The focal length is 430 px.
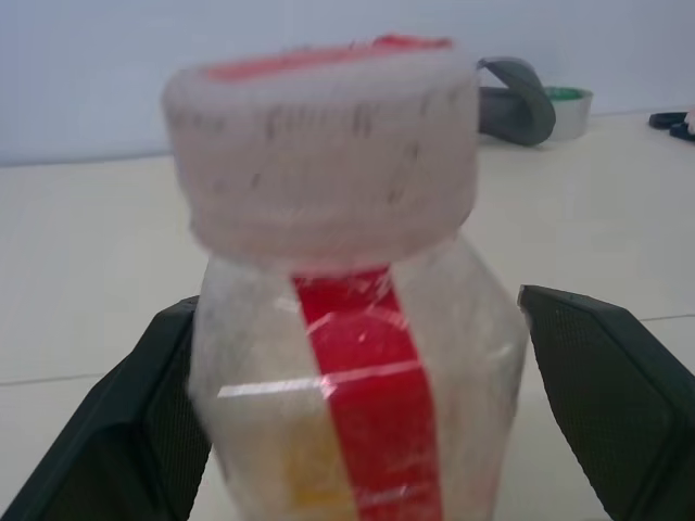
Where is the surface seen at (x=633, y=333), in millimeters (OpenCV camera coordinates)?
(47, 12, 70)

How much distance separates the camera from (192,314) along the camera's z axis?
75 millimetres

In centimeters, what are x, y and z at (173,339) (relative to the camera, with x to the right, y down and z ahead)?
(-2.8, 1.3, 7.0)

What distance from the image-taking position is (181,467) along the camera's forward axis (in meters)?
0.067

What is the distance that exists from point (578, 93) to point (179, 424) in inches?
22.64

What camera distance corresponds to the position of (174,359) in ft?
0.222

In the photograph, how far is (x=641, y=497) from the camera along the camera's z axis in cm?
6.3

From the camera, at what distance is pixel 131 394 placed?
0.061 metres

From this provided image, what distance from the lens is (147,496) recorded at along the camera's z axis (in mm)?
62

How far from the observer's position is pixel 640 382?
6.3cm

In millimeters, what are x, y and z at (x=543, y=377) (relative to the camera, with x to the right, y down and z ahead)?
(41, 24, 90)

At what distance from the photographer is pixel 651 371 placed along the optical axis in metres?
0.063

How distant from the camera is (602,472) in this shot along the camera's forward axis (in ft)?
0.230

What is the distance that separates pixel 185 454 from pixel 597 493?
0.224ft
